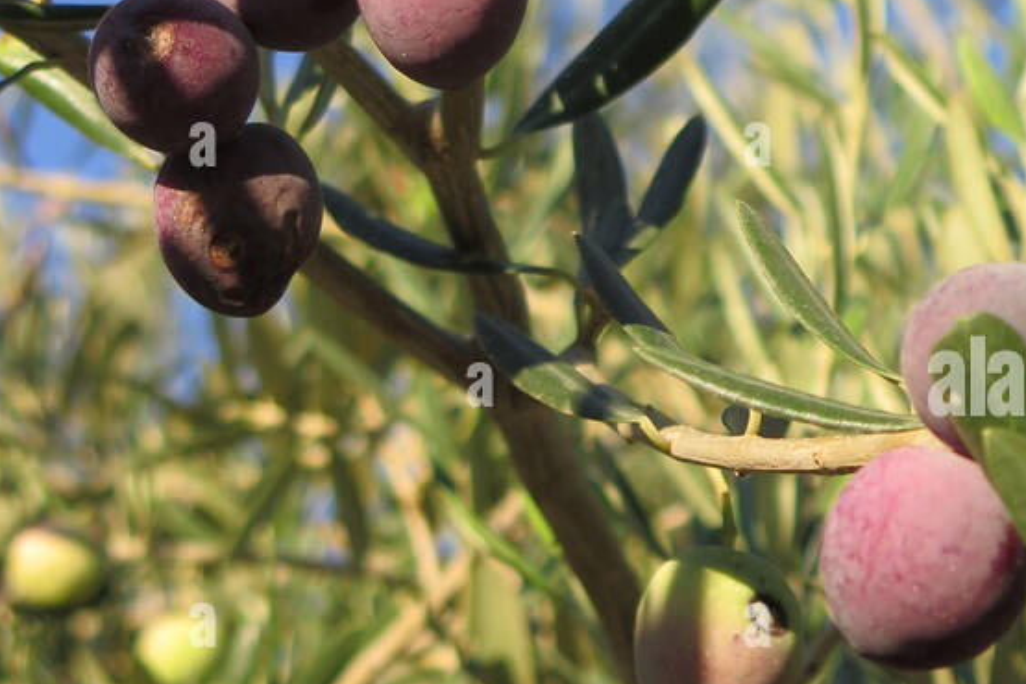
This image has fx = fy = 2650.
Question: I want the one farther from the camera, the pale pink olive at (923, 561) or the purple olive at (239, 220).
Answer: purple olive

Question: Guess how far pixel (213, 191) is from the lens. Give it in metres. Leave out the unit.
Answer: 0.287

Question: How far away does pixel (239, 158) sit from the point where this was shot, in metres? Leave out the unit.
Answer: 0.290

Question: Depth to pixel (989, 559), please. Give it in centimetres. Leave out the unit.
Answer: 24.5

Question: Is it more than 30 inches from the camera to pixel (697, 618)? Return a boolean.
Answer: False

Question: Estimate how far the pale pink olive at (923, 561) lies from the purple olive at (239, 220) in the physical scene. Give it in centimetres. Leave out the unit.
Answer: 8.4

